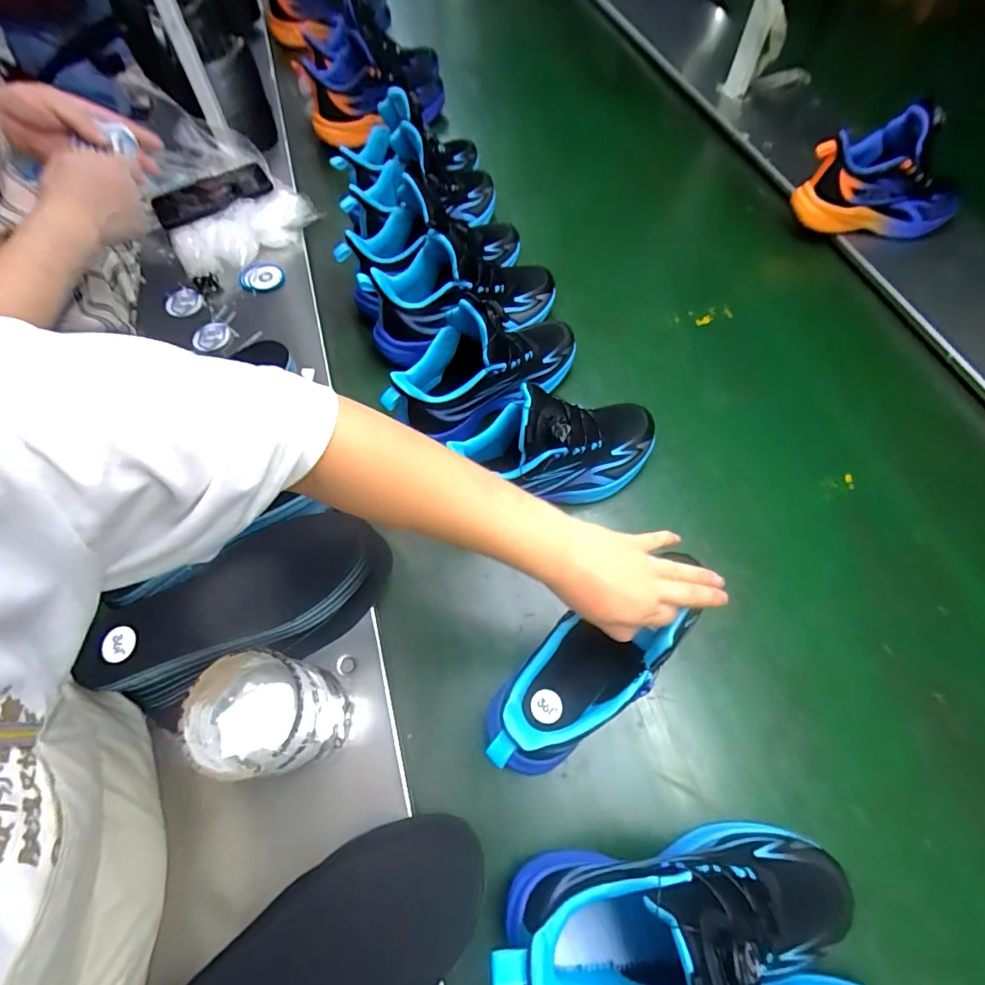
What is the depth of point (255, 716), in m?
0.346
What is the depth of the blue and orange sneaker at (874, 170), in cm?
73.3
